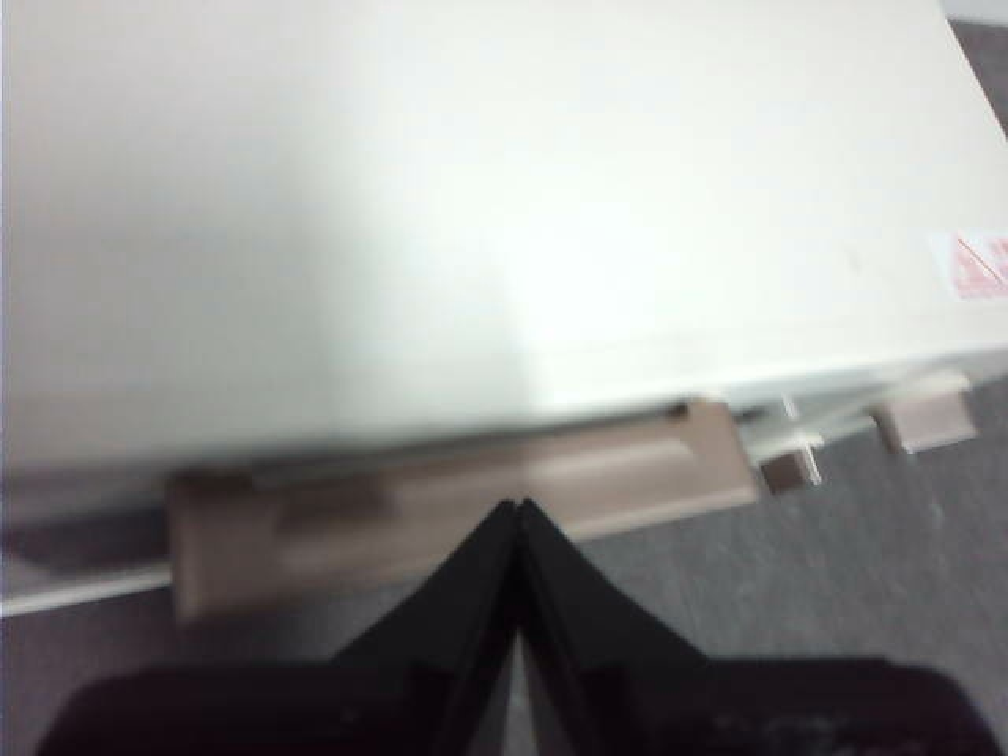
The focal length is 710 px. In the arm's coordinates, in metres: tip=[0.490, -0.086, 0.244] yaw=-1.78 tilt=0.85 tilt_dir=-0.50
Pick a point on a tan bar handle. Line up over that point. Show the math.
Tan bar handle: at (459, 511)
Where the gripper would land: (485, 575)
Error right in the image ≈ -0.003 m
Error up in the image ≈ 0.016 m
Image right, in the arm's axes = (cos(yaw), sin(yaw)) = (cos(-1.78), sin(-1.78)) = (-0.208, -0.978)
Image up, in the arm's axes = (-sin(yaw), cos(yaw)) = (0.978, -0.208)
Move = error right × image right + error up × image up = -0.003 × (-0.208, -0.978) + 0.016 × (0.978, -0.208) = (0.016, 0.000) m
Target = tip + move = (0.490, -0.086) + (0.016, 0.000) = (0.506, -0.086) m
Length of the move = √(0.016² + 0.000²) = 0.016 m
Lined up before moving (within 0.02 m)? 0.016 < 0.02, so yes
